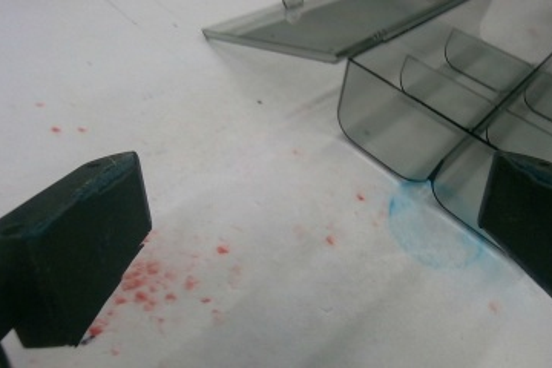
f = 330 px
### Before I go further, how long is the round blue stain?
Approximately 4.4 cm.

